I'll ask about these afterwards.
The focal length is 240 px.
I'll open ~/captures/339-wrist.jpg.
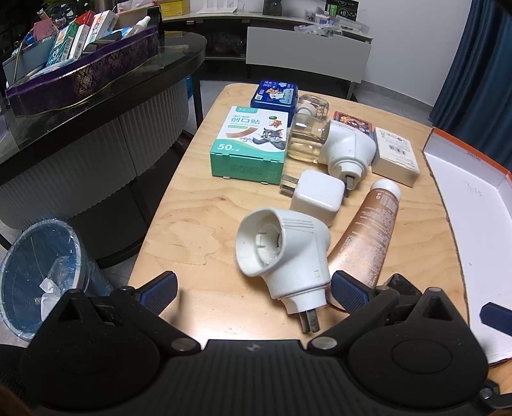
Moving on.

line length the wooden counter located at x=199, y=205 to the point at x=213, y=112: 18.2 cm
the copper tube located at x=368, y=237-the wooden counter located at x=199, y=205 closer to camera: the copper tube
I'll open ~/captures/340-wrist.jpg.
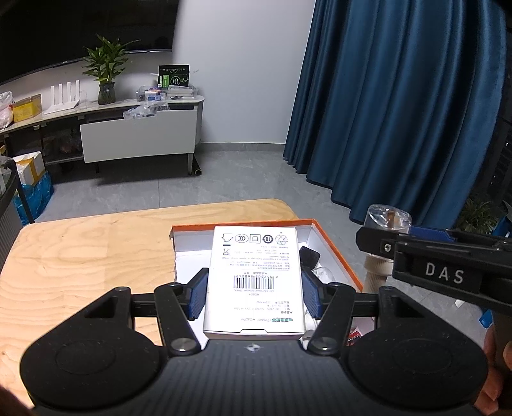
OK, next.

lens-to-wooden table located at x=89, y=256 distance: 31.0 cm
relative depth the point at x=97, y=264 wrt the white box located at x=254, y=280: 16.2 cm
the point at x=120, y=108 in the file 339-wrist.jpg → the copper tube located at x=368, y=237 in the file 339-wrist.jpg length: 35.1 cm
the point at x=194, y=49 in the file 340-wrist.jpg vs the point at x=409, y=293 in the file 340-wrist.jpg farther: the point at x=194, y=49 in the file 340-wrist.jpg
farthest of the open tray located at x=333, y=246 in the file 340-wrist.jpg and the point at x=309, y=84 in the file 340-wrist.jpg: the point at x=309, y=84 in the file 340-wrist.jpg
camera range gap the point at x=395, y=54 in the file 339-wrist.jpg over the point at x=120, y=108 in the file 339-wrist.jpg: 87.0 cm
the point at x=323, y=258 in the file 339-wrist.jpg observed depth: 14.7 cm
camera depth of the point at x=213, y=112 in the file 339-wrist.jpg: 33.2 cm
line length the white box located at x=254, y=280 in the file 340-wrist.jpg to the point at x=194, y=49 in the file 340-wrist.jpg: 161.6 cm
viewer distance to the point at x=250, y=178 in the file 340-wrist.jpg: 147.2 cm
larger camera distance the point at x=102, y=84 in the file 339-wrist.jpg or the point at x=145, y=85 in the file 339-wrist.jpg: the point at x=145, y=85 in the file 339-wrist.jpg
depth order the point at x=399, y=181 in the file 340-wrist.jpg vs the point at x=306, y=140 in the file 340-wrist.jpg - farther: the point at x=306, y=140 in the file 340-wrist.jpg
